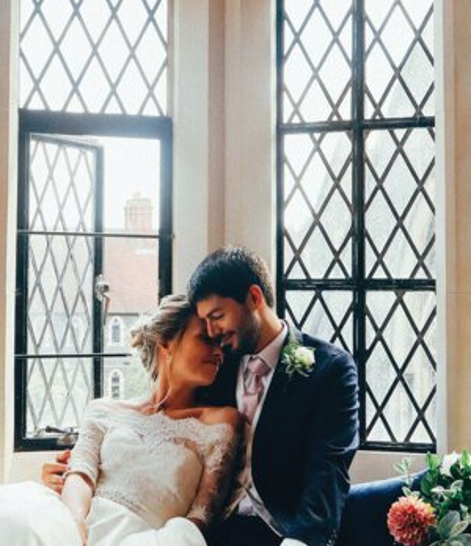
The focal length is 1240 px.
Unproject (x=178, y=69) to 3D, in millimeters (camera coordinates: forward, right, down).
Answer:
(5065, -234, -821)

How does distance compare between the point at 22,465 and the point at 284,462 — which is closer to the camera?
the point at 284,462

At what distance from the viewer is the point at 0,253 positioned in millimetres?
4662

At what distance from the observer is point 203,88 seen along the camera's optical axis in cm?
497

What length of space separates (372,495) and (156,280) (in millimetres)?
1302

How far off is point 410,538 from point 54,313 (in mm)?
1767

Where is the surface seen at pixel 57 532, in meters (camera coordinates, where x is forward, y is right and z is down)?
(3.25, -0.47, 0.69)

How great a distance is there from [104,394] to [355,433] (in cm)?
124

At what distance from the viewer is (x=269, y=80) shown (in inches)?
196

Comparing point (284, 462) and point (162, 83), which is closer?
point (284, 462)

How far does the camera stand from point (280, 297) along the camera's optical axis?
195 inches

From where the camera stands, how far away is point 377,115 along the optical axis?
4.90 metres

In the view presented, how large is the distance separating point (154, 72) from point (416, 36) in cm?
105

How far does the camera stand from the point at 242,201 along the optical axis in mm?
4916

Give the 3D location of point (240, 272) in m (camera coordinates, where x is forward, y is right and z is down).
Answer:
(4.09, 0.02, 0.00)

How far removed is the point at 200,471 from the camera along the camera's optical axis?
3.91 m

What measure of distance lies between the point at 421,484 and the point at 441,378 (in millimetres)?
639

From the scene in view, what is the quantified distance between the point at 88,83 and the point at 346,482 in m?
1.99

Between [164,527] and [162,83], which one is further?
[162,83]

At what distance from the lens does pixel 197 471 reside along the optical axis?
390 cm

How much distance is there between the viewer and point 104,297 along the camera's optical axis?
4902 mm
